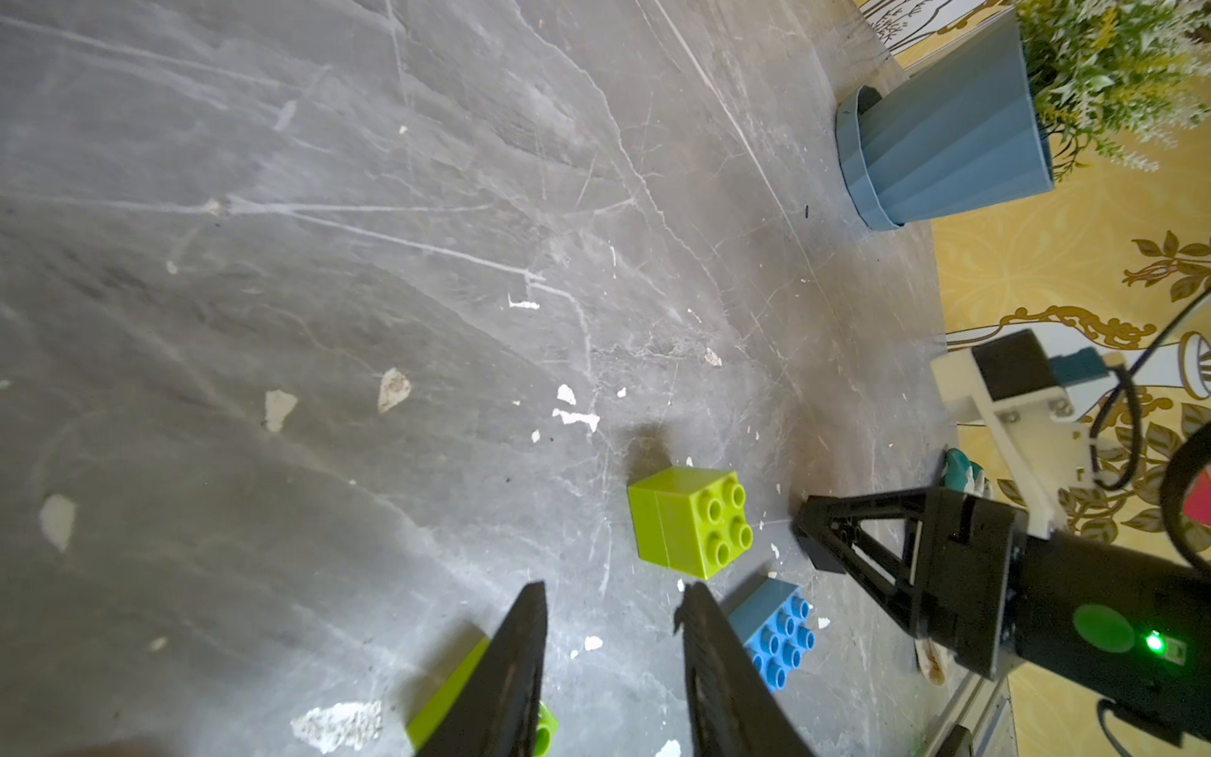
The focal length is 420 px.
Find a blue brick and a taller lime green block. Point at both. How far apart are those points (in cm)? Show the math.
Blue brick: pixel (767, 621), depth: about 21.4 cm
Taller lime green block: pixel (687, 503), depth: about 16.3 cm
Difference in the image plane: about 8.8 cm
Depth difference = 21.4 - 16.3 = 5.1 cm
Straight-line distance = sqrt(difference in the image plane^2 + depth difference^2) = sqrt(8.8^2 + 5.1^2) = 10.2 cm
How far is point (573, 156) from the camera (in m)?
0.196
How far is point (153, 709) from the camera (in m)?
0.097
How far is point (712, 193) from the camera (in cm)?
26.2
